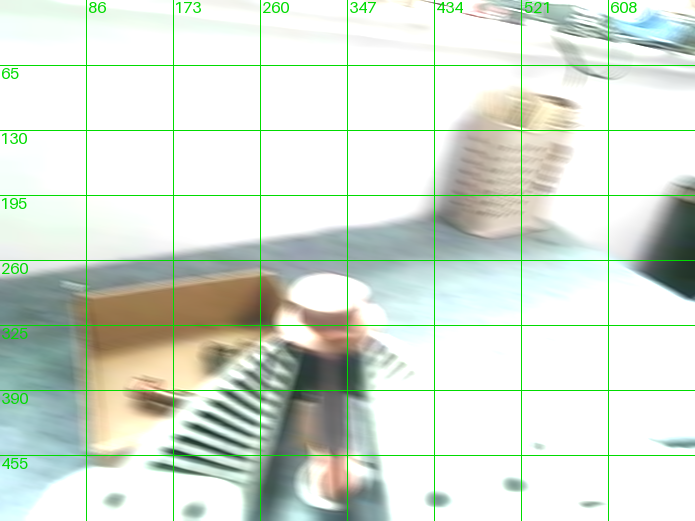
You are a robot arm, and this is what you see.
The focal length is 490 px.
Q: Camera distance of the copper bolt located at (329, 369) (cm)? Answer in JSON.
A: {"answer_cm": 11.0}
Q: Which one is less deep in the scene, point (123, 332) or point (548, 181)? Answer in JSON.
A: {"answer": "point (123, 332)"}
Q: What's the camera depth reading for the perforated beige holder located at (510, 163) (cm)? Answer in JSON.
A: {"answer_cm": 64.3}
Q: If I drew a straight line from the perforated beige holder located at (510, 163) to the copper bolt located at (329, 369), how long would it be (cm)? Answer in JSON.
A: {"answer_cm": 59.6}
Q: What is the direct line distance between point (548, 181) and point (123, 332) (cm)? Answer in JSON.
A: {"answer_cm": 59.0}
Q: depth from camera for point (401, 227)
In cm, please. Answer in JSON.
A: {"answer_cm": 67.5}
